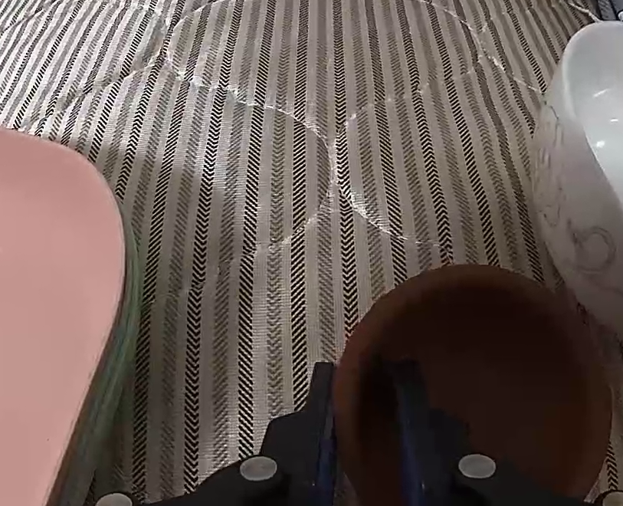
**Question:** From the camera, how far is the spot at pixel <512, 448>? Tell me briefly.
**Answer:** That's 4.4 in.

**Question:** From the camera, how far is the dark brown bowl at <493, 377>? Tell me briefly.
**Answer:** That's 4.7 in.

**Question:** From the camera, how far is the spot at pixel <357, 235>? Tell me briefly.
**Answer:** That's 6.0 in.

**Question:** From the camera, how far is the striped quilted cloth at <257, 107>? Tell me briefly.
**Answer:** That's 6.9 in.

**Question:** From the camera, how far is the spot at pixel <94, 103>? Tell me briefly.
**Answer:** That's 7.0 in.

